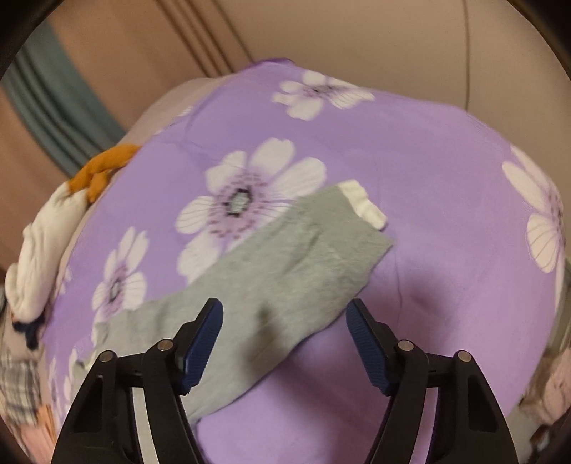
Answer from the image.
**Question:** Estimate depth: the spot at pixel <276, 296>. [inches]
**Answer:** Roughly 7.8 in from the viewpoint.

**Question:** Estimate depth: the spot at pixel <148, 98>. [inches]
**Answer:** Roughly 33.3 in from the viewpoint.

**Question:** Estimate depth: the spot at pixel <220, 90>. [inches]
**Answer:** Roughly 17.6 in from the viewpoint.

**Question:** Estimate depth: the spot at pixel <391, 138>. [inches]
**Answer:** Roughly 9.3 in from the viewpoint.

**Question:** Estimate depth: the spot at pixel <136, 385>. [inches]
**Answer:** Roughly 2.3 in from the viewpoint.

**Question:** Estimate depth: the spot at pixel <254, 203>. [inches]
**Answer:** Roughly 10.7 in from the viewpoint.

